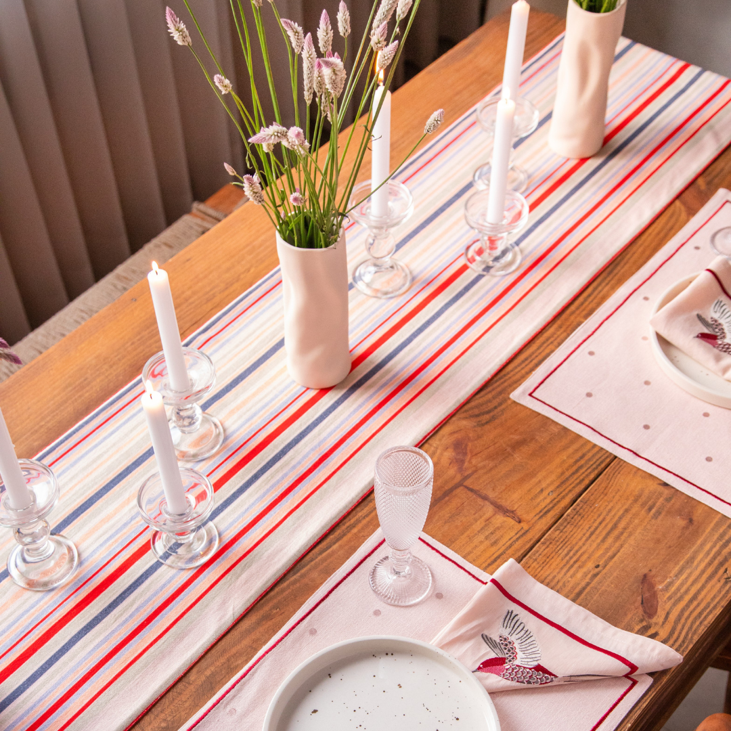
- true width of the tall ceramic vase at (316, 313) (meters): 0.07
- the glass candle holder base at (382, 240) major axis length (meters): 0.16
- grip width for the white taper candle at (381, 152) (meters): 0.02
